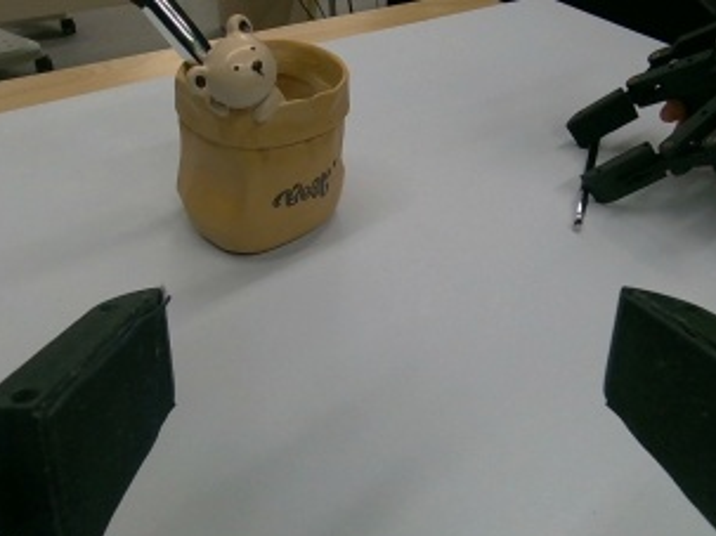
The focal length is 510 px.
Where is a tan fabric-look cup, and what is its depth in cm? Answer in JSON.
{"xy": [261, 168], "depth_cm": 22.3}
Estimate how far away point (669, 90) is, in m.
0.31
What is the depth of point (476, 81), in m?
0.42
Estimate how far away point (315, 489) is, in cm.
17.7
